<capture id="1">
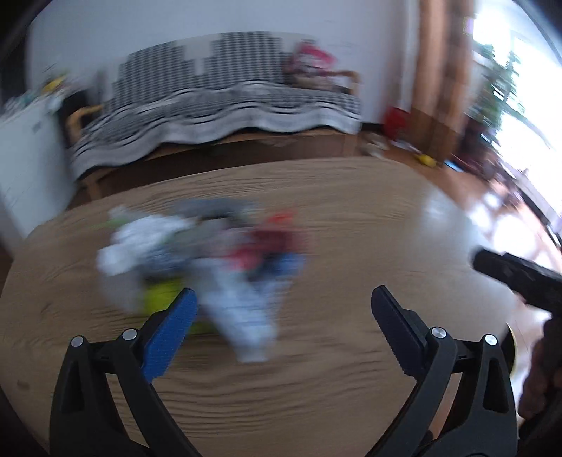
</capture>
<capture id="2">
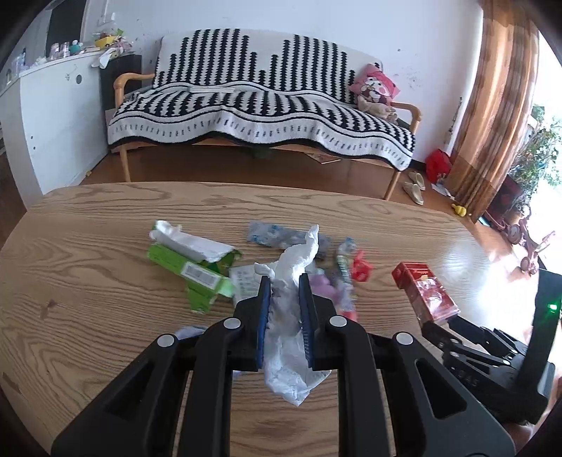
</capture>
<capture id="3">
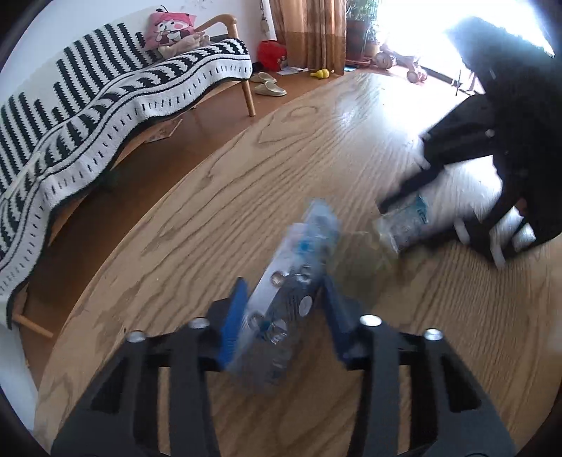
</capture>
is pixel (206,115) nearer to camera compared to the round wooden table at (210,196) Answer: no
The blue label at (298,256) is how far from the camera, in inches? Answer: 4.4
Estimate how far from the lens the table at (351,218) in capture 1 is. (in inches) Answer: 13.3
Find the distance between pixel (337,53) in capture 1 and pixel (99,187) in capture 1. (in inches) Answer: 89.8
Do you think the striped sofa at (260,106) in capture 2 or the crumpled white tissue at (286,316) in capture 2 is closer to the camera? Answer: crumpled white tissue
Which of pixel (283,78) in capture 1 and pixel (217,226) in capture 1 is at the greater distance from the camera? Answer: pixel (283,78) in capture 1
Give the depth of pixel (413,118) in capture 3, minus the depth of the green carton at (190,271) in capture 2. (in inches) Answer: 1.3
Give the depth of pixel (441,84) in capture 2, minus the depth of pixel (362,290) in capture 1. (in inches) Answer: 41.5
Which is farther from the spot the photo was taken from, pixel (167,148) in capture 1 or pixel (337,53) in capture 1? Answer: pixel (337,53) in capture 1
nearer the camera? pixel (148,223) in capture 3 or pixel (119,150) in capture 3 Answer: pixel (148,223) in capture 3
